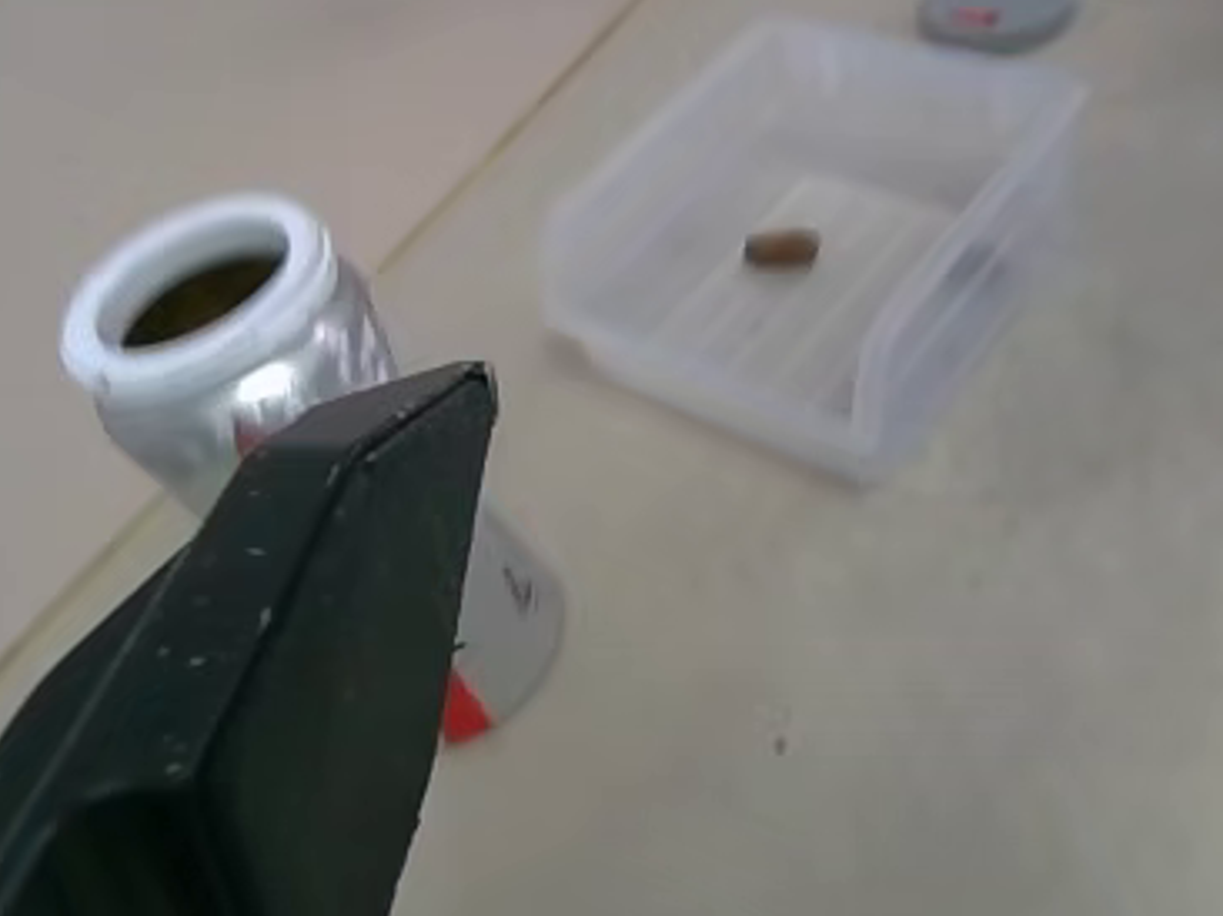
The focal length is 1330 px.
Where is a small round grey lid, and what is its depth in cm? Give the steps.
Pixel: (1000, 1)
Endpoints: (923, 3), (1077, 3)
Size in pixels = 1077 - 923 = 154 px
Real size ≈ 4.7 cm
Depth = focal length × real size / size in pixels = 1330 × 4.7 / 154 = 40.6 cm
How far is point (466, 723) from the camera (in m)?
0.258
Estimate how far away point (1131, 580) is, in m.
0.255
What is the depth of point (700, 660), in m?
0.261
